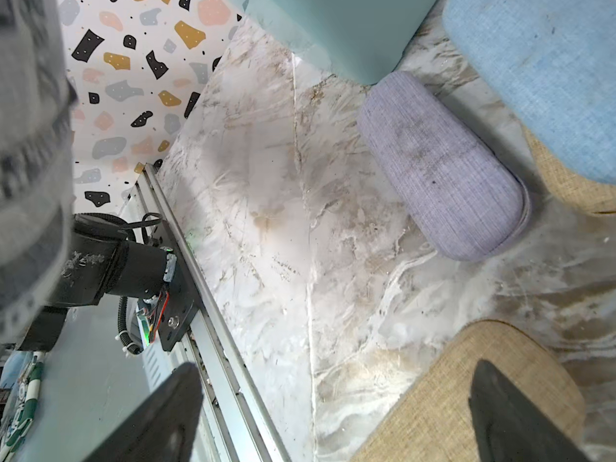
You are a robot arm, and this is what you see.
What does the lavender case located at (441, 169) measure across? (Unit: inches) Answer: 2.3 inches
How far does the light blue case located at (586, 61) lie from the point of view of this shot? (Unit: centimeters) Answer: 14.2 centimeters
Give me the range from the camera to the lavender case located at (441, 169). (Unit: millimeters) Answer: 203 millimeters
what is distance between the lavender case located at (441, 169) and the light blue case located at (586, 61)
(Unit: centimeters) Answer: 8.4 centimeters
